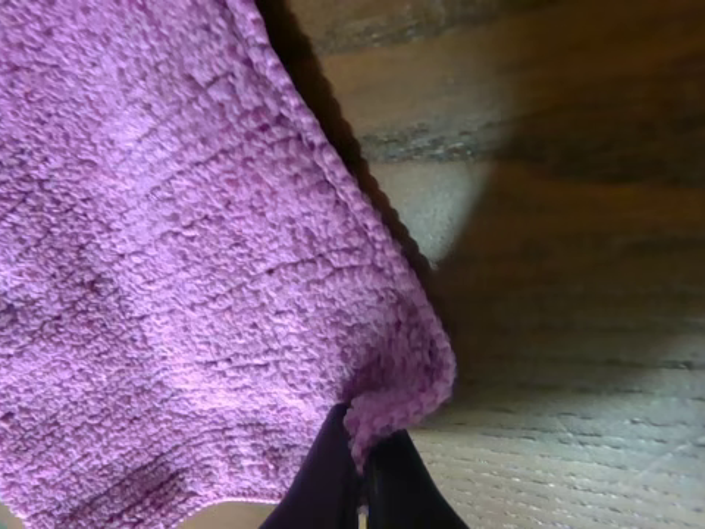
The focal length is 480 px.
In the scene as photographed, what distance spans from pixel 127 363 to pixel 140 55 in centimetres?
7.9

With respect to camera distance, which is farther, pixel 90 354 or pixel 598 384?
pixel 90 354

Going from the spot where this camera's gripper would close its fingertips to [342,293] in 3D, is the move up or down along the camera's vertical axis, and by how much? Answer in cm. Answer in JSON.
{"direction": "up", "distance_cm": 3.0}

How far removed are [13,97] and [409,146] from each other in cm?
7.5

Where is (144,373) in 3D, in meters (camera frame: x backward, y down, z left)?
(-0.122, 0.028, 0.053)

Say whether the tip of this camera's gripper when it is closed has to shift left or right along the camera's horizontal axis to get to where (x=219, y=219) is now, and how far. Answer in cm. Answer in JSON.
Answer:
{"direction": "left", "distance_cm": 2.3}

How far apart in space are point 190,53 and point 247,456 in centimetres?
9.7

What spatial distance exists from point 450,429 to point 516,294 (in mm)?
37

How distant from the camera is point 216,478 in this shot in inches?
5.23

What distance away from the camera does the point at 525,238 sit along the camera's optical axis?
0.203 feet

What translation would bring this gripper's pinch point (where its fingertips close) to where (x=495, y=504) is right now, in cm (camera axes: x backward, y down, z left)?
(-0.3, 1.5, -2.9)

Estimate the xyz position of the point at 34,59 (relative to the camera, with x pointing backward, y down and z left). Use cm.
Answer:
(-8.1, -3.5, 5.4)

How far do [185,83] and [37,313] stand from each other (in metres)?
0.076

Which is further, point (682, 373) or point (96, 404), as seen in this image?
point (96, 404)

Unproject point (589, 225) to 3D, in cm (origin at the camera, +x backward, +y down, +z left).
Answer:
(-5.7, -0.5, -2.9)

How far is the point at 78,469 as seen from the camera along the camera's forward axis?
0.133 m

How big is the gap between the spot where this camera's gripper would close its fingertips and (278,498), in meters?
0.042

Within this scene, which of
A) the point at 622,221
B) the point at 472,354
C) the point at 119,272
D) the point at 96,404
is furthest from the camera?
the point at 96,404

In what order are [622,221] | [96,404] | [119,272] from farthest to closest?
[96,404] > [119,272] > [622,221]

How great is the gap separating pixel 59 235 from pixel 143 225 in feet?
0.082

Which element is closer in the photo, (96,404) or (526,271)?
(526,271)

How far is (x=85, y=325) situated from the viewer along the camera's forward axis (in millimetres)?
115

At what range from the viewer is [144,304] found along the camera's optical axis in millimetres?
109

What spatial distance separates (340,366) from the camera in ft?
0.290

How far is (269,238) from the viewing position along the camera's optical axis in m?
0.079

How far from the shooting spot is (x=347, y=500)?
0.206 feet

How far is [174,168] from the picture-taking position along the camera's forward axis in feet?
0.264
